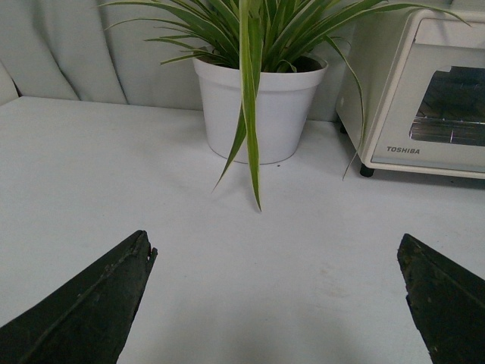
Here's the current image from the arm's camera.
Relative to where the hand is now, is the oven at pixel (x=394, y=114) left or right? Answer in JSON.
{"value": "right"}

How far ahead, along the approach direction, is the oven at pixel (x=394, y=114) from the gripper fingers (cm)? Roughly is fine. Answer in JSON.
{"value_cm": 26}

